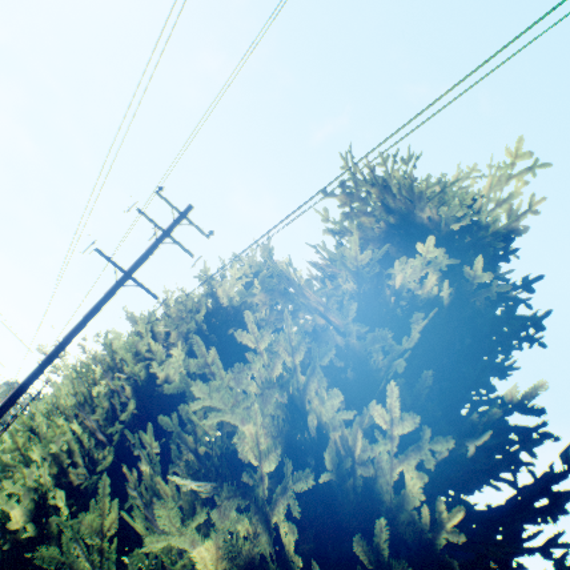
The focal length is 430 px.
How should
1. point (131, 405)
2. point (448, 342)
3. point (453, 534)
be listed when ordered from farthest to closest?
point (131, 405) > point (448, 342) > point (453, 534)

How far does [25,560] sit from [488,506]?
6227 mm

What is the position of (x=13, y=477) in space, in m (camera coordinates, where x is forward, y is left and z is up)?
(6.84, 4.28, -3.05)

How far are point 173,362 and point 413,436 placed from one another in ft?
18.5

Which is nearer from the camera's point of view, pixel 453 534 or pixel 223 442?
pixel 453 534

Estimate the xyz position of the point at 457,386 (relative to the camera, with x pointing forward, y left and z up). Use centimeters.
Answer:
(340, -137, -81)

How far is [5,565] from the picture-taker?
6341mm

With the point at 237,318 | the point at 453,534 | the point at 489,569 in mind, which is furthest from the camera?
the point at 237,318

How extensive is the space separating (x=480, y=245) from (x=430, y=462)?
7.49 ft

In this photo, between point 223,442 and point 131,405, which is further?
point 131,405

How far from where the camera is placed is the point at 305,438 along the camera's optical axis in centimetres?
253

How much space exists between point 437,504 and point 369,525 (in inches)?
14.8

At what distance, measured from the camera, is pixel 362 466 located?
2.13 metres

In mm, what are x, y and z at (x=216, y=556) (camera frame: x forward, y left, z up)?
(2089, 327, -1302)

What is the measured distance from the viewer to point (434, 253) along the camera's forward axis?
355 cm

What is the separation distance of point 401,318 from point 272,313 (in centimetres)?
121

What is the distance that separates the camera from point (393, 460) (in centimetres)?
223

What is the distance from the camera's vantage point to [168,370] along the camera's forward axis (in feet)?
24.4

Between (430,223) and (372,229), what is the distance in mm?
661

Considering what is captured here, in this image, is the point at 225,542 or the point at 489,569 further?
the point at 489,569

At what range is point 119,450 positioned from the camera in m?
7.01

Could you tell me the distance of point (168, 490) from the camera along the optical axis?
282 centimetres

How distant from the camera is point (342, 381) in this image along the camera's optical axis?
3207 mm
